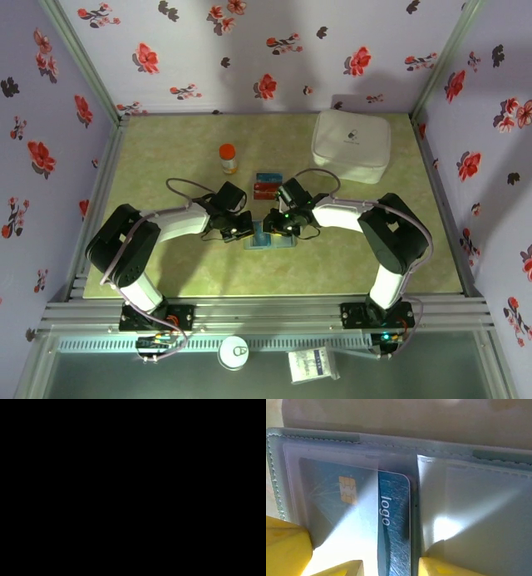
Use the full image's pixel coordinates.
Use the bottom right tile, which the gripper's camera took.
The blue credit card located at 394,511 — how much sideways and how much up or down to line up, in inches? -> Right: 0 inches, up: 1 inch.
